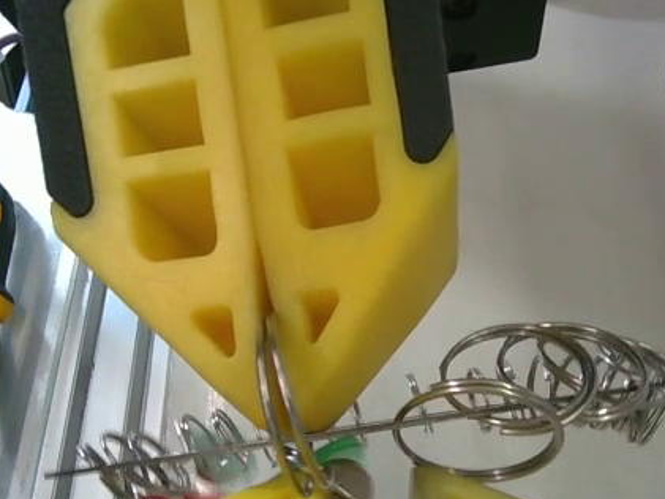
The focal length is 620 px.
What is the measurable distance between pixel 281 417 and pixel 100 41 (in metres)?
0.052

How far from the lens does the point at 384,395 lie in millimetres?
282

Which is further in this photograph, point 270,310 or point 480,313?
point 480,313

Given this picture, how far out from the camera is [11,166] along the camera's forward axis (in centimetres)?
39.3

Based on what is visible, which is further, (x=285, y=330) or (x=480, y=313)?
(x=480, y=313)

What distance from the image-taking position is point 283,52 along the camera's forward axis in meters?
0.076

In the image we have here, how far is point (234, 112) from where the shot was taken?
76mm

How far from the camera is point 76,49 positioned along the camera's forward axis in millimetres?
81

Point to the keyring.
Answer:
(564, 368)

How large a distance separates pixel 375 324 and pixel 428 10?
38 millimetres

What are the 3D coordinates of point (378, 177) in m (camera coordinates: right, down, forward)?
(0.006, -0.008, 0.074)

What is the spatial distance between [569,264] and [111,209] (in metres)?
0.269

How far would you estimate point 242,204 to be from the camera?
2.98 inches

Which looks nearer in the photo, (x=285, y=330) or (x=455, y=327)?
(x=285, y=330)

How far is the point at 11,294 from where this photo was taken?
1.117 feet

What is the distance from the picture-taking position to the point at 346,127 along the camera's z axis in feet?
0.245

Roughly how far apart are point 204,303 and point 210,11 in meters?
0.036

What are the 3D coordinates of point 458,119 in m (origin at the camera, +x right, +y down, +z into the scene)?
(0.074, -0.076, 0.363)
